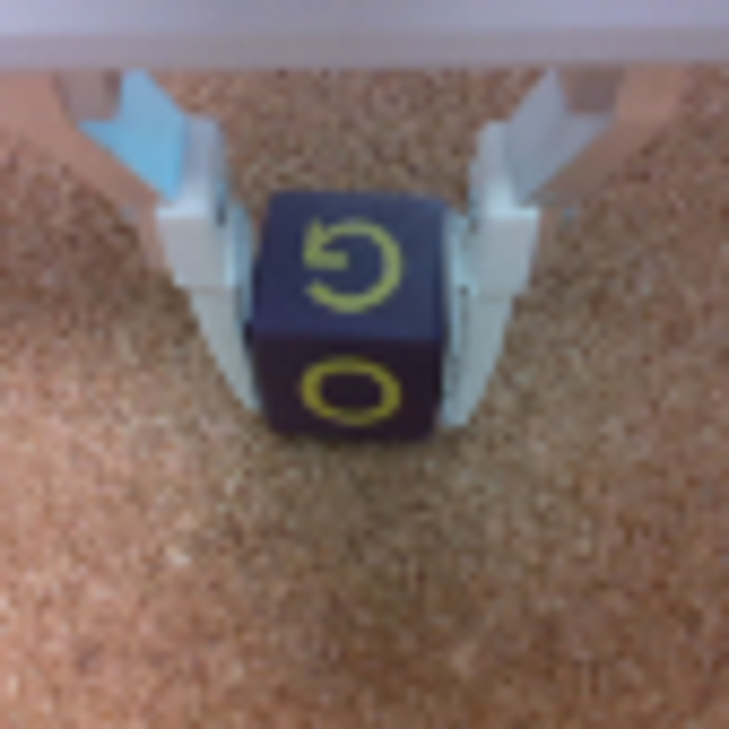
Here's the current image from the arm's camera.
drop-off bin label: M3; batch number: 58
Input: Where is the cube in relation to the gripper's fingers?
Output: between the two fingers
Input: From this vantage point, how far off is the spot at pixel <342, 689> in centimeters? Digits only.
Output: 17.1
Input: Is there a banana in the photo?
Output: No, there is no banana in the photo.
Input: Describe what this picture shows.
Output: A blurry view of a pale two-fingered gripper around a dark purple cube with yellow markings, above a speckled brown surface.
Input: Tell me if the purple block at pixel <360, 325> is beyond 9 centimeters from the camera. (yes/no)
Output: Yes
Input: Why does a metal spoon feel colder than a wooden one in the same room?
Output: Metal conducts heat away from your hand faster than wood does.
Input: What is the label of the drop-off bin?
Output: M3
